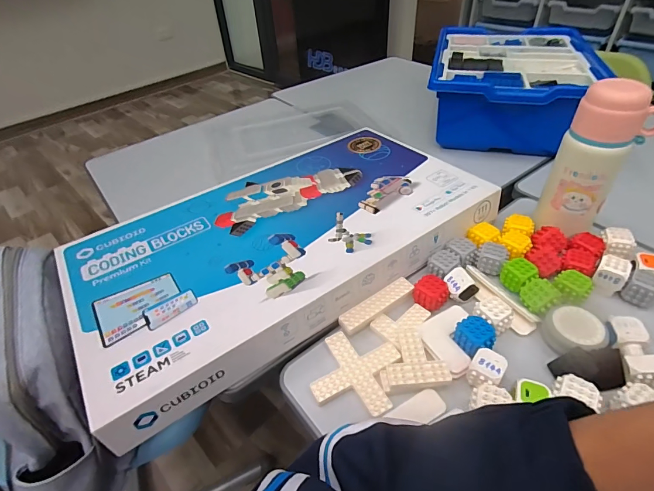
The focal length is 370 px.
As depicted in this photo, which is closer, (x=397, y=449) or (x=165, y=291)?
(x=397, y=449)

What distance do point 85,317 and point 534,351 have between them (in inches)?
19.50

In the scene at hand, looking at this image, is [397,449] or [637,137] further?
[637,137]

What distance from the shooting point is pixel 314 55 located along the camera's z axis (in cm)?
211.4

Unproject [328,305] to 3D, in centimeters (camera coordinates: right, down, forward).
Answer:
(0.2, 6.8, 42.4)

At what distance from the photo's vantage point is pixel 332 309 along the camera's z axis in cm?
43.2

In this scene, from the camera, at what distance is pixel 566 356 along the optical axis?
385 mm

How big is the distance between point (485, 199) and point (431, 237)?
104 mm

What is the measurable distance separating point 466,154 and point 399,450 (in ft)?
2.055

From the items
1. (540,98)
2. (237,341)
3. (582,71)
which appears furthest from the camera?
(582,71)

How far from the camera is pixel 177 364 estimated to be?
0.360 meters

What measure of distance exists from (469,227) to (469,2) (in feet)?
6.846

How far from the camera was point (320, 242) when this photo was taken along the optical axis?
47.8cm

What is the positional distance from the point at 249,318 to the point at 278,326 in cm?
3.2

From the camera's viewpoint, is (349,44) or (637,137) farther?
(349,44)

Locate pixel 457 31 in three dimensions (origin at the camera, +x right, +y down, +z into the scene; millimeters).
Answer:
(326, -532, 929)

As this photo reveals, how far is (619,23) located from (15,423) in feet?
7.934

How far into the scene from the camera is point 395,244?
0.462 meters

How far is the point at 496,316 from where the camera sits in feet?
1.342

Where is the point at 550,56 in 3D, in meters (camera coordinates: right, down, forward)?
(0.450, -0.381, 0.751)

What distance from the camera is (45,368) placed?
1.357 feet

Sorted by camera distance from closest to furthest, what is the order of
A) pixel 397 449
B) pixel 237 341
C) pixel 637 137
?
pixel 397 449, pixel 237 341, pixel 637 137

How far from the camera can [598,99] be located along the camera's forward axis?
16.48 inches
